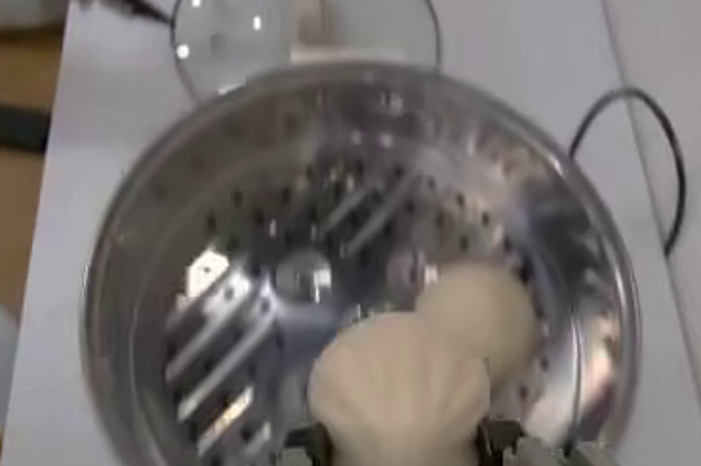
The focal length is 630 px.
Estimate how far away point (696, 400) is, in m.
0.576
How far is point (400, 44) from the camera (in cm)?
66.1
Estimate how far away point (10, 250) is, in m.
1.298
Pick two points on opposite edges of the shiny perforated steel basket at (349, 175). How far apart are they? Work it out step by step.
Actual span ~ 30.2 cm
Edge pixels: (82, 336), (608, 218)
Span in pixels = sqrt((608 - 82)**2 + (336 - 218)**2) = 539 px
